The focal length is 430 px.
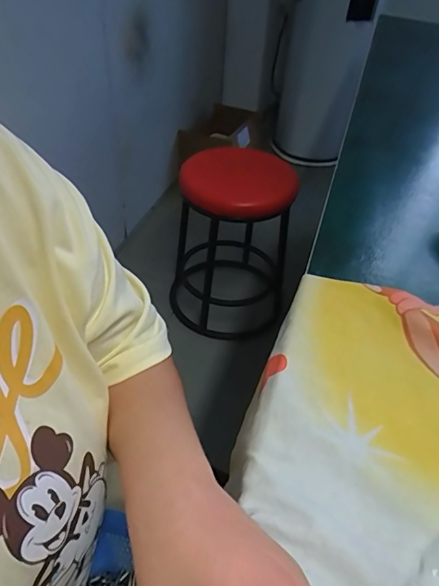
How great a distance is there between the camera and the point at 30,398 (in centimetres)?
22.4

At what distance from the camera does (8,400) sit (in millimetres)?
215

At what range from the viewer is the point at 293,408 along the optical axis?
31.5 cm

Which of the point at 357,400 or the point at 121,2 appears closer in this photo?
the point at 357,400

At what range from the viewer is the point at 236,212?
1110 millimetres

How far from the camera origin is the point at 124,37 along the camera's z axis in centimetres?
143.4

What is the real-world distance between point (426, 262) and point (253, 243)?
3.234ft

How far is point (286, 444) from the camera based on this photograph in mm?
294

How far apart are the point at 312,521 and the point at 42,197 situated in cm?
24.2

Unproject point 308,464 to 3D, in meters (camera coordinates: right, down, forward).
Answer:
(0.058, 0.113, 0.284)

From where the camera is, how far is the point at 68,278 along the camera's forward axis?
247 mm

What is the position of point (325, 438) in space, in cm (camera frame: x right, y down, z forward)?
(7.3, 10.0, 29.7)

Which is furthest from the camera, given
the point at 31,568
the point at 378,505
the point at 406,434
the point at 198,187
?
the point at 198,187

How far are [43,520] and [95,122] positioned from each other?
1.472 m

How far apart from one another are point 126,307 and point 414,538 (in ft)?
0.768

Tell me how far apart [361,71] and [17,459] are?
237.9cm

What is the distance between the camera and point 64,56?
1338 mm

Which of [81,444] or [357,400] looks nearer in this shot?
[81,444]

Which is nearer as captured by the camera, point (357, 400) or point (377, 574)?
point (377, 574)

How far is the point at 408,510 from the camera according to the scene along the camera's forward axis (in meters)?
0.265

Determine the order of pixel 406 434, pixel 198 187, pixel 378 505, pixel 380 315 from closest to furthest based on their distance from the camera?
pixel 378 505 < pixel 406 434 < pixel 380 315 < pixel 198 187

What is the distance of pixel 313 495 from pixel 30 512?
16.2 centimetres

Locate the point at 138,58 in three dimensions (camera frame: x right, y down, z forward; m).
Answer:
(-0.288, -0.839, 1.541)
